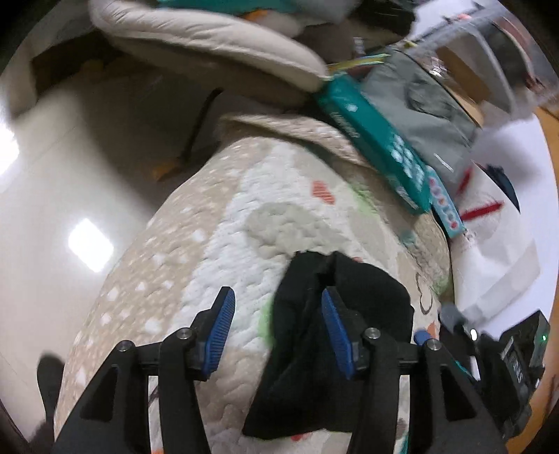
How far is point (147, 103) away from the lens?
0.551 meters

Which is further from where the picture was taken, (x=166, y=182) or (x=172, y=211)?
(x=166, y=182)

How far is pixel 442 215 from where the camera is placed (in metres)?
0.467

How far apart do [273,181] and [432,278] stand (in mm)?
547

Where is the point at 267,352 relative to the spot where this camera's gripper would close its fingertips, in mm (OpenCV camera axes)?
(-10, 69, 40)

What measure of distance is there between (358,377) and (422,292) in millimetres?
483

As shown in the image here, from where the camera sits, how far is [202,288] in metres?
0.167

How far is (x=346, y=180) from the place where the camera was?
379 mm

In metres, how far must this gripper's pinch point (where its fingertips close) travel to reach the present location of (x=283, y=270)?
0.084

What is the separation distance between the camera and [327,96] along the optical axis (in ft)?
0.992

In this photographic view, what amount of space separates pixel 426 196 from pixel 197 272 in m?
0.460

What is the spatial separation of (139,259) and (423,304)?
1.780 ft

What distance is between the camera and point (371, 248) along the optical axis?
33.2 cm

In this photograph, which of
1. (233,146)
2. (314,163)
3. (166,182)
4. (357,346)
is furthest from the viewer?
(166,182)

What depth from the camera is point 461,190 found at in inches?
18.52

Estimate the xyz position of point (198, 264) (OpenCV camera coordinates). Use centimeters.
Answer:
(-6.9, 2.5, 17.5)

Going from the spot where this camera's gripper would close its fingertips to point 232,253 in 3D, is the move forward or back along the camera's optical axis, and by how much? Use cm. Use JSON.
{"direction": "forward", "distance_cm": 6.3}

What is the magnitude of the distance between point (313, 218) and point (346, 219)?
74 millimetres

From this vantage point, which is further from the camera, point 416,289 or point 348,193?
point 416,289

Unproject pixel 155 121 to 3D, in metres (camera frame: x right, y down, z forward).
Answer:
(-0.409, -0.378, 0.555)

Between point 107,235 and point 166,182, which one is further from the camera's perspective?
point 166,182

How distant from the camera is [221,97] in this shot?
0.411 m

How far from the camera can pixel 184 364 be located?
5.8 cm

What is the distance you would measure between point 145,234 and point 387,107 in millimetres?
629

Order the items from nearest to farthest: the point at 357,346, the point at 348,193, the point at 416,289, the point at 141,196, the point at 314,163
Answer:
the point at 357,346
the point at 314,163
the point at 348,193
the point at 416,289
the point at 141,196

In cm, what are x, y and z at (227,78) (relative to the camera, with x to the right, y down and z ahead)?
(-7.4, -22.6, 24.5)

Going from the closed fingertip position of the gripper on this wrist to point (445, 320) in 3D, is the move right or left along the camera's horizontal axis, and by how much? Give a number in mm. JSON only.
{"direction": "right", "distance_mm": 132}
